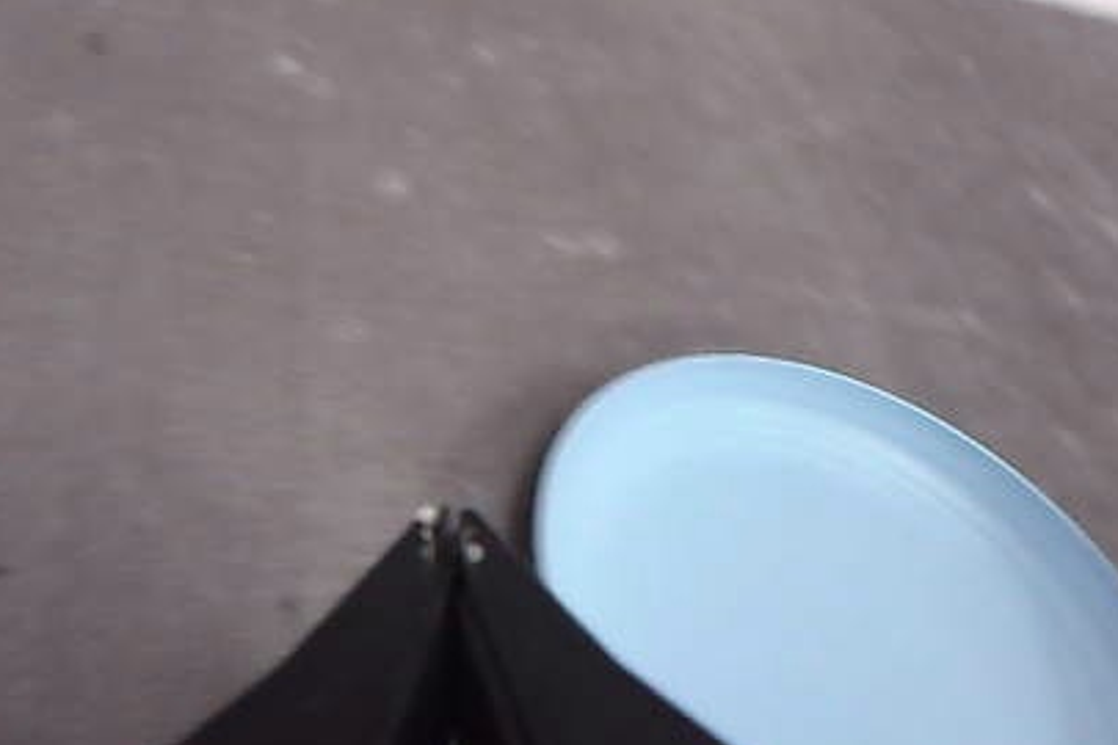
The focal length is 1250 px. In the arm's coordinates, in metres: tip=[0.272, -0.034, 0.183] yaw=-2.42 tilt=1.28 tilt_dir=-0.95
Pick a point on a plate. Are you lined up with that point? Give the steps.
Plate: pixel (870, 589)
Going straight down, the gripper lands: below the image
Error right in the image ≈ 0.186 m
Error up in the image ≈ 0.163 m
Image right, in the arm's axes = (cos(yaw), sin(yaw)) = (cos(-2.42), sin(-2.42)) = (-0.751, -0.661)
Image up, in the arm's axes = (-sin(yaw), cos(yaw)) = (0.661, -0.751)
Move = error right * image right + error up * image up = 0.186 * (-0.751, -0.661) + 0.163 * (0.661, -0.751) = (-0.032, -0.245) m
New position = tip + move = (0.272, -0.034) + (-0.032, -0.245) = (0.240, -0.279) m
Distance to move = sqrt((-0.032)^2 + (-0.245)^2) = 0.247 m
Lined up (within 0.02 m)? 0.247 >= 0.02, so no
